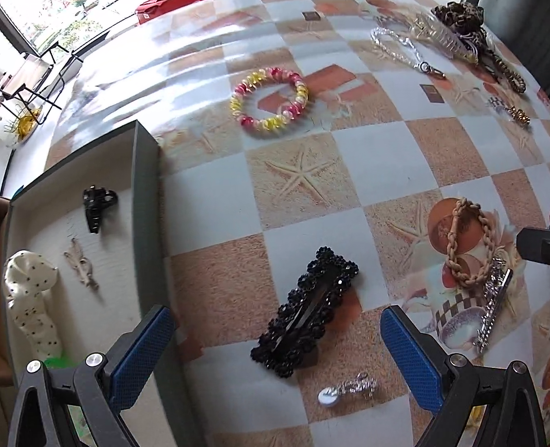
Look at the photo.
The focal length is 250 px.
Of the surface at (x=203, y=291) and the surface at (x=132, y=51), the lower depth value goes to the surface at (x=203, y=291).
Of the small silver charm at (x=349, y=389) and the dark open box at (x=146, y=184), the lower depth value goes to the small silver charm.
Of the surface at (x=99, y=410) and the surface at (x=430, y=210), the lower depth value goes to the surface at (x=99, y=410).
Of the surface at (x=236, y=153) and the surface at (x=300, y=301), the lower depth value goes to the surface at (x=300, y=301).
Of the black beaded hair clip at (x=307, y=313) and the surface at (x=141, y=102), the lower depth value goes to the black beaded hair clip at (x=307, y=313).
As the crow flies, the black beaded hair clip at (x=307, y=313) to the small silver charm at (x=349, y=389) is 5.8 centimeters.
